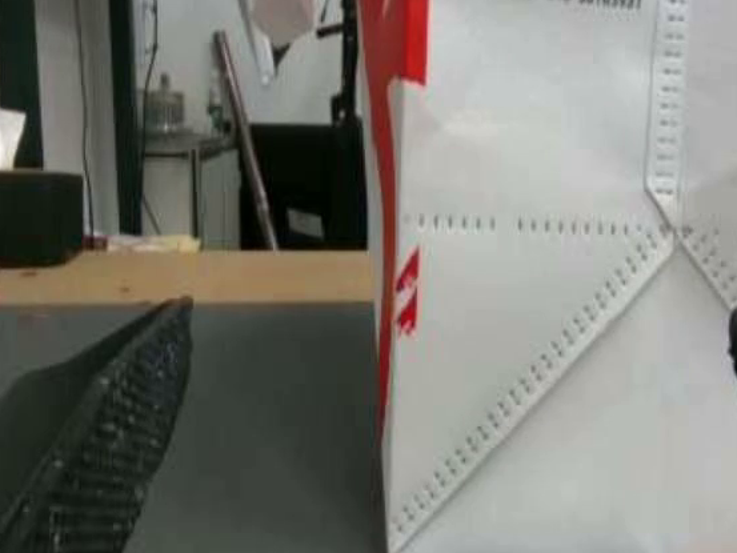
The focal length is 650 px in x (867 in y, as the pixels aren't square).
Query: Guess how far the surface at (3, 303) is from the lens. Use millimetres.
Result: roughly 572 millimetres
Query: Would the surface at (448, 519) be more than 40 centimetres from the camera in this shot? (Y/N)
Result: N
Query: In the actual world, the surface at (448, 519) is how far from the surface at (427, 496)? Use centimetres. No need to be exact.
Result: roughly 1 centimetre
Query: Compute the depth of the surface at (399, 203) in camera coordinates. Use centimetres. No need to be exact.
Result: roughly 22 centimetres
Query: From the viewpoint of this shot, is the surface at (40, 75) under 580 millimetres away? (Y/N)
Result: N
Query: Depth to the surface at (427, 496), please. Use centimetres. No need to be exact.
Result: roughly 23 centimetres
